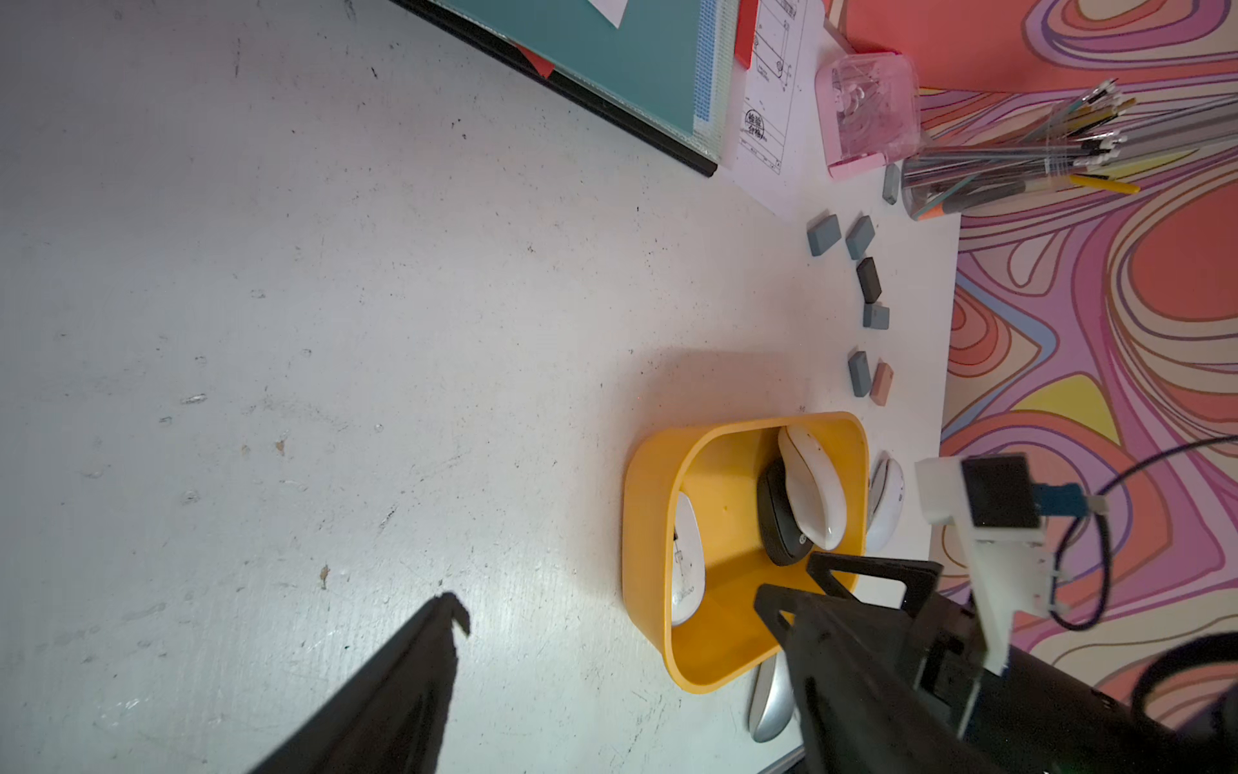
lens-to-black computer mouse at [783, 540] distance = 15.1 inches.
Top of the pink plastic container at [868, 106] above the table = 0.8 inches.
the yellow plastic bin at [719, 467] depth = 14.5 inches.
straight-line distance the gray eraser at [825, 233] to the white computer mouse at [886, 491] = 12.3 inches.
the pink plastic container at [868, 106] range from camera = 18.1 inches.
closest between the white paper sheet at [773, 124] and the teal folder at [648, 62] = The teal folder.
